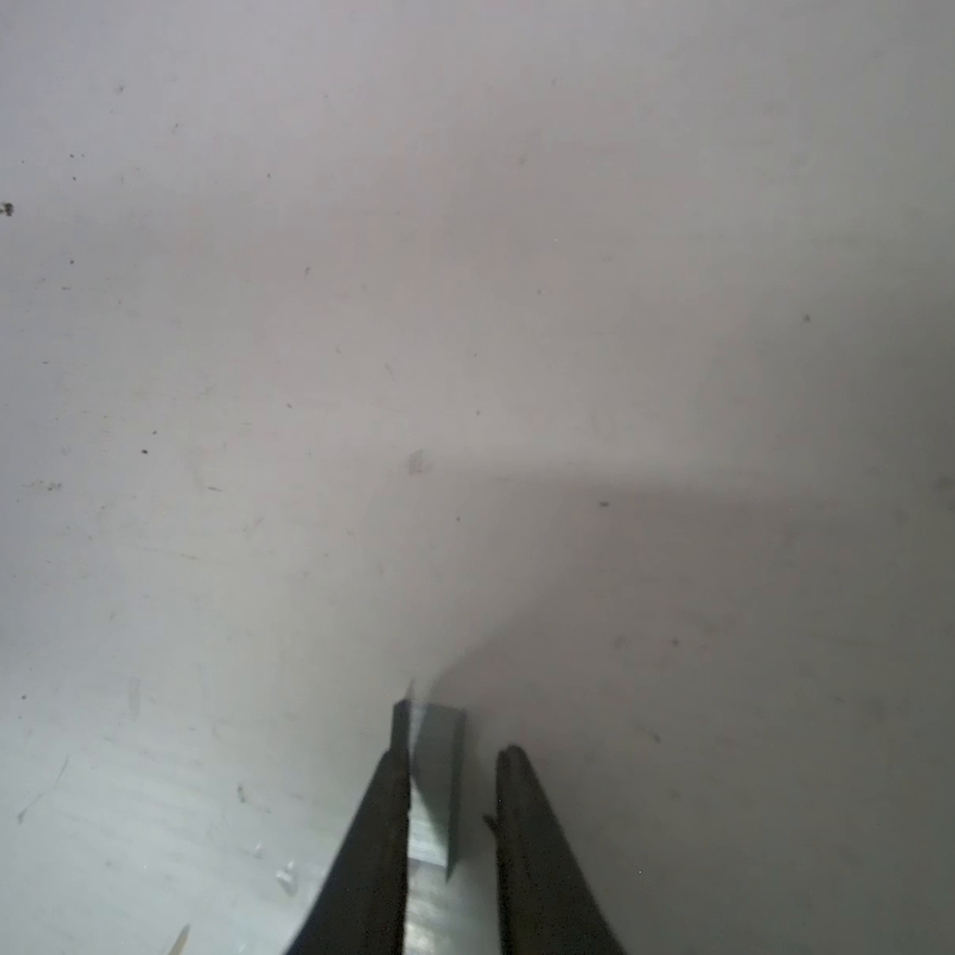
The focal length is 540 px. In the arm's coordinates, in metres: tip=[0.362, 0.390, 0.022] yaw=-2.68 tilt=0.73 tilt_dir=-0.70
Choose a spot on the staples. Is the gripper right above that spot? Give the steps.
Staples: pixel (441, 769)
Spot straight below the gripper: (459, 764)
Offset right in the image ~ -0.004 m
Offset up in the image ~ -0.001 m
Image right, in the arm's axes = (cos(yaw), sin(yaw)) = (cos(-2.68), sin(-2.68)) = (-0.895, -0.445)
Image up, in the arm's axes = (-sin(yaw), cos(yaw)) = (0.445, -0.895)
Move = offset right * image right + offset up * image up = -0.004 * (-0.895, -0.445) + (-0.001) * (0.445, -0.895) = (0.003, 0.003) m
New position = tip + move = (0.362, 0.390) + (0.003, 0.003) = (0.365, 0.393) m
Length of the move = sqrt(0.003**2 + 0.003**2) = 0.004 m
Lined up (within 0.02 m)? 0.004 < 0.02, so yes
